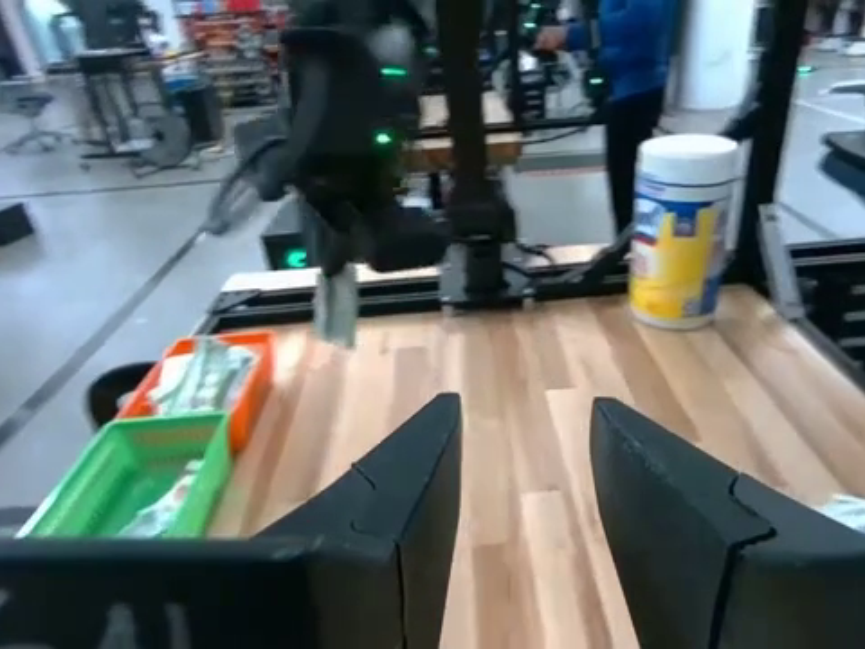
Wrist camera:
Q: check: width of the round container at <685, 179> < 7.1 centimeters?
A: No
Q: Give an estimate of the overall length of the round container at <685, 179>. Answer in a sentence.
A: It's about 21.9 centimeters long.
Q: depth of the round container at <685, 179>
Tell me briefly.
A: 61.4 centimeters or so.
